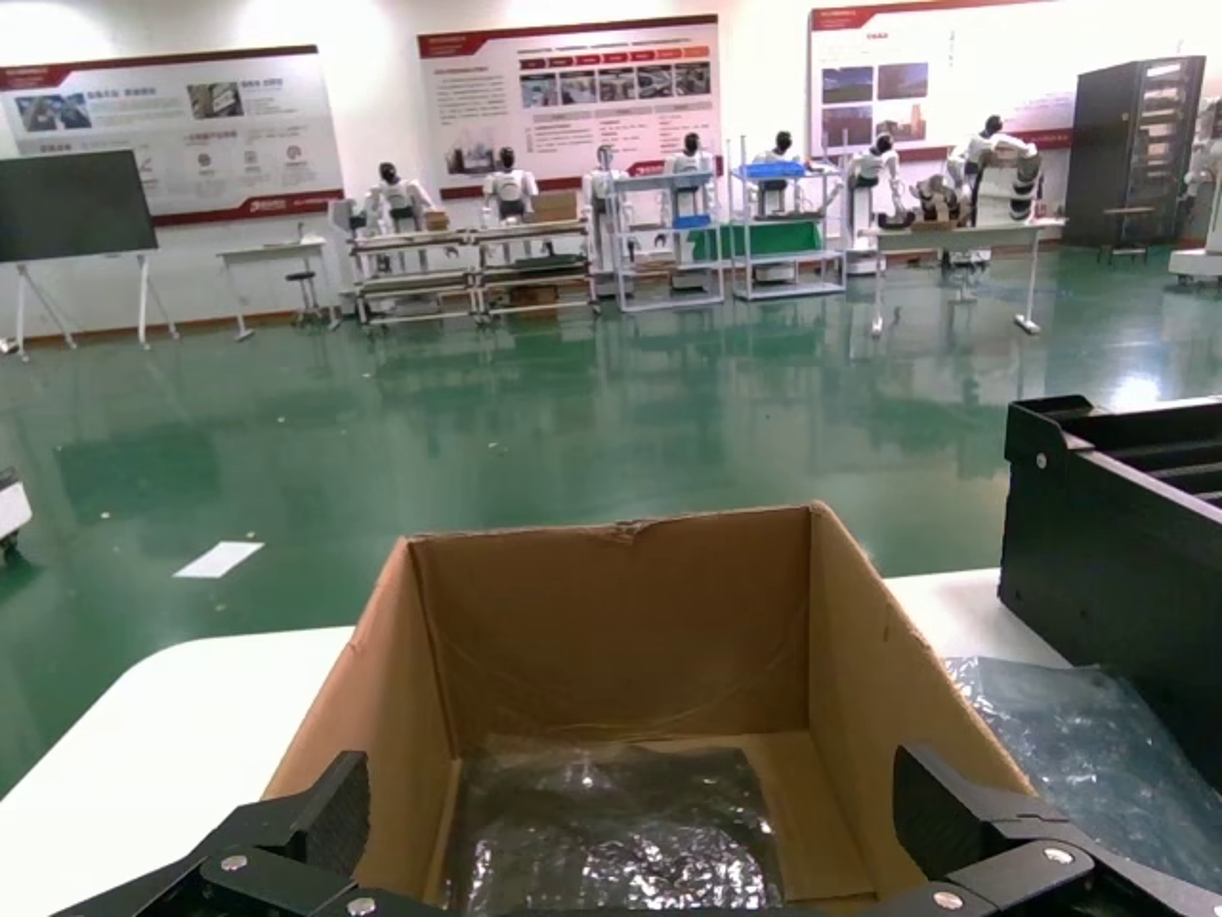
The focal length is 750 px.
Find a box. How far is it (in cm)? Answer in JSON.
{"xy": [749, 631], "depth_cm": 44.6}
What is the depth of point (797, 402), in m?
3.79
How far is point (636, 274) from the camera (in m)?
6.42
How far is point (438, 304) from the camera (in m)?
6.48
